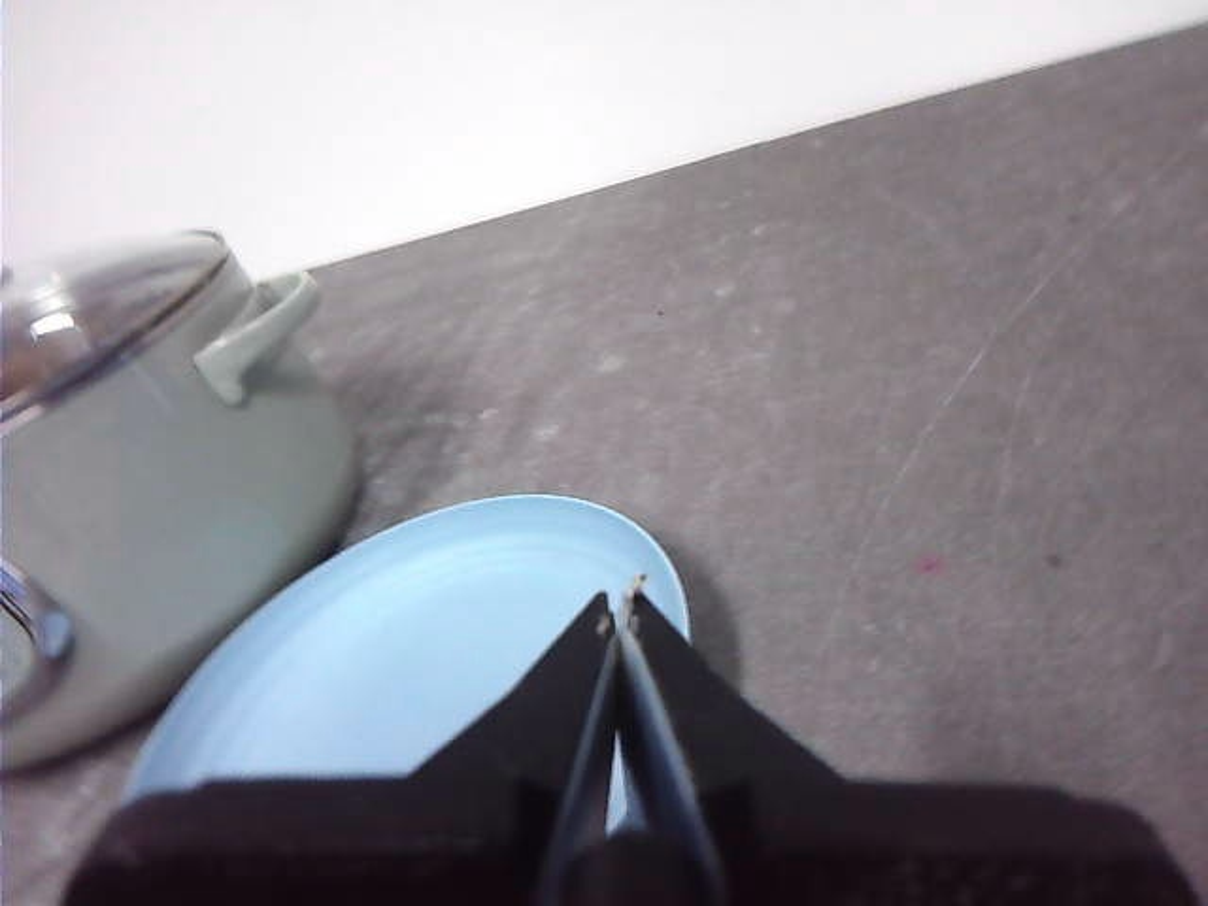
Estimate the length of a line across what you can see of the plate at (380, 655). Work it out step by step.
True size ~ 19.4 cm
Opposite edges: (128, 782), (642, 530)
Size in the image = sqrt((642 - 128)**2 + (782 - 530)**2) = 572 px
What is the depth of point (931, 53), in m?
0.652
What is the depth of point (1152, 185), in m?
0.432
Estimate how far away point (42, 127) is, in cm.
82.3
